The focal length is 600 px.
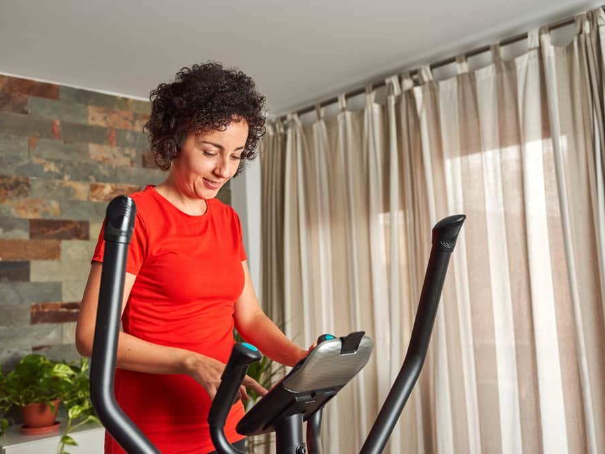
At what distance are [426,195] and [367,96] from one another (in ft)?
2.45

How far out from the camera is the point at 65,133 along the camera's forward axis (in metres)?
3.54

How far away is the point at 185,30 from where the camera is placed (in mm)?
2882

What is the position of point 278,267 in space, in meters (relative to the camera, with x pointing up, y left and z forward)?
(-0.27, 0.16, 4.05)

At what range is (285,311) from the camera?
12.9ft

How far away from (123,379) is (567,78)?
235 centimetres

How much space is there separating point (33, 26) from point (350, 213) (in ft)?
6.34

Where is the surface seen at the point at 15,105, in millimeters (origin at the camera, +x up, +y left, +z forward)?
(680, 1608, 3375)

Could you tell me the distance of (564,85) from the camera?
2.68 m

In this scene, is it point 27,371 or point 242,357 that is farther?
point 27,371

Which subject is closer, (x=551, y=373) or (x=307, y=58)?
(x=551, y=373)

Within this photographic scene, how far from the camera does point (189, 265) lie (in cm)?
122

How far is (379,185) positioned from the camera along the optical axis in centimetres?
346

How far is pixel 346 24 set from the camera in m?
2.85

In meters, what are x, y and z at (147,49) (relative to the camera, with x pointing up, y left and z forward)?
(0.91, 0.80, 3.08)

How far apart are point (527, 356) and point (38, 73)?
9.82 ft

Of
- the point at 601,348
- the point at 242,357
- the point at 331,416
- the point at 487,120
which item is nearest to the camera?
the point at 242,357

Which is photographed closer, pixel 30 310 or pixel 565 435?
pixel 565 435

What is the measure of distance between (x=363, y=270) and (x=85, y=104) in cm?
196

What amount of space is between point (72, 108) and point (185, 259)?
2.74m

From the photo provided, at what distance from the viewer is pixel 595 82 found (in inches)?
100

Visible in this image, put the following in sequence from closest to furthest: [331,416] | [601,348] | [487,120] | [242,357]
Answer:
1. [242,357]
2. [601,348]
3. [487,120]
4. [331,416]

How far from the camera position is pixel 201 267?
4.06 feet
